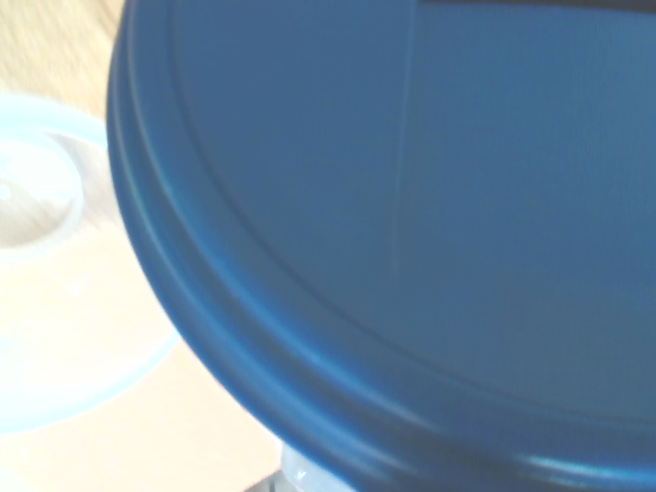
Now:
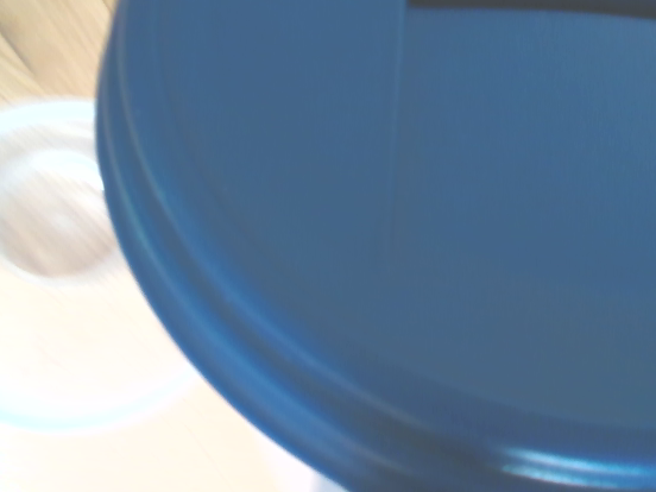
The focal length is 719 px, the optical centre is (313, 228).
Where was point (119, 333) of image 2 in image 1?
[67, 304]
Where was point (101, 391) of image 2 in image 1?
[48, 358]
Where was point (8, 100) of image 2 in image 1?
out of view
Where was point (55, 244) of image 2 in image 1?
out of view
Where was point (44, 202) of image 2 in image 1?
out of view
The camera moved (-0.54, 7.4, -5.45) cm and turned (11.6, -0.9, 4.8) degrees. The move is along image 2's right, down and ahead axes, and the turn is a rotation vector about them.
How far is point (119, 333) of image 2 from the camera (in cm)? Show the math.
In image 1: (67, 304)
Lens distortion: small
With the camera's turn undone = (67, 304) rotated by (-11.6, 0.9, -4.8) degrees = (82, 477)
Shift in y = 477 - 333 = 144 px
Pixels from centre = 477 - 228 = 249 px
Depth = (focal length * move down - pixels from centre * move ahead) / shift = (719 * 7.4 - 249 * (-5.45)) / 144 = (5320.6 - (-1357.05)) / 144 = 6677.65 / 144 = 46.4 cm
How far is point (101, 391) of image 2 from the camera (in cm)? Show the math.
In image 1: (48, 358)
Lens distortion: small
With the camera's turn undone = (48, 358) rotated by (-11.6, 0.9, -4.8) degrees = (63, 538)
Shift in y = 538 - 391 = 147 px
Pixels from centre = 538 - 228 = 310 px
Depth = (focal length * move down - pixels from centre * move ahead) / shift = (719 * 7.4 - 310 * (-5.45)) / 147 = (5320.6 - (-1689.5)) / 147 = 7010.1 / 147 = 47.7 cm
